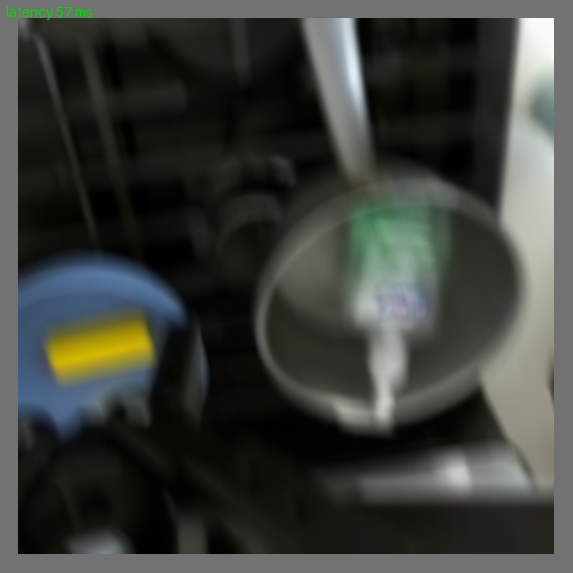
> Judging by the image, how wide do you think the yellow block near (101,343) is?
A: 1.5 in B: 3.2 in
A
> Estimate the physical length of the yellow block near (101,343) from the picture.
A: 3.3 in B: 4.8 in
A
